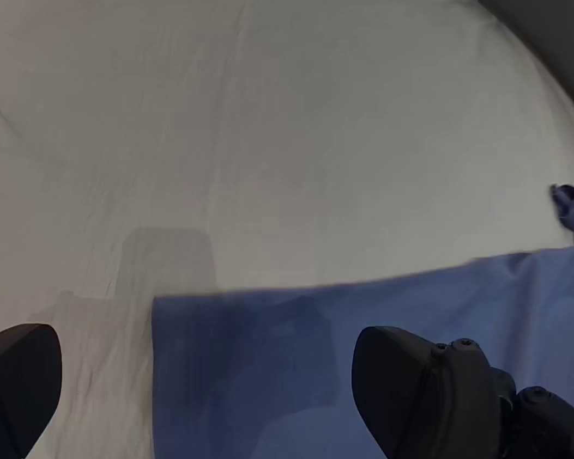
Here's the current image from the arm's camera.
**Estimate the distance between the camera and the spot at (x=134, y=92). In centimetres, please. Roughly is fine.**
19 cm

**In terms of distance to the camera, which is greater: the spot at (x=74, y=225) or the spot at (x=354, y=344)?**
The spot at (x=354, y=344)

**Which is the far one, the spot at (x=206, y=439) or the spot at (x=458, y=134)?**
The spot at (x=458, y=134)

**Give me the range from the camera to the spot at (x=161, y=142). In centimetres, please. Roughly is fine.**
18 cm

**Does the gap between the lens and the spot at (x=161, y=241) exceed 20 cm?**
Nope

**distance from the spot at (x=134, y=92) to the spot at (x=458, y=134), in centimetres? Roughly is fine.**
30 cm

